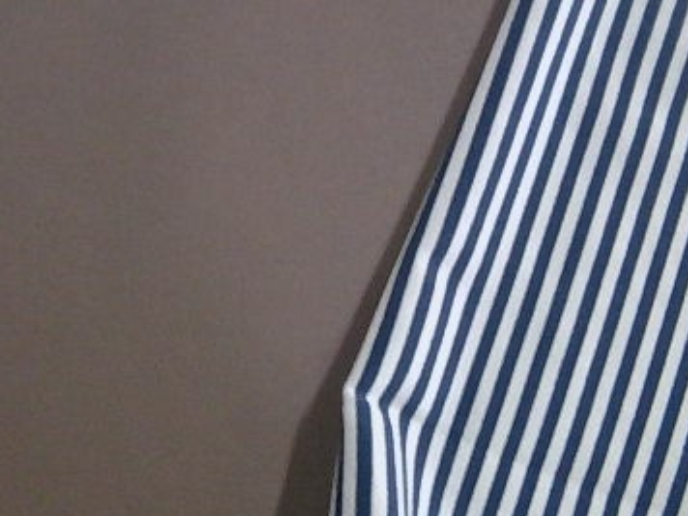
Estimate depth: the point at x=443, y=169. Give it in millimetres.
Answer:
Approx. 209mm.
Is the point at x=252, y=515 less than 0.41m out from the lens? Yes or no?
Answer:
Yes.
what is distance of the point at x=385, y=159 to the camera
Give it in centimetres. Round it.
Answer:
Approx. 21cm.
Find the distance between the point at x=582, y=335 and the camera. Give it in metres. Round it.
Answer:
Approx. 0.20m.
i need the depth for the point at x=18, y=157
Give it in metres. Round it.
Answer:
Approx. 0.20m.
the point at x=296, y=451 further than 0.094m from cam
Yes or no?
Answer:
Yes.
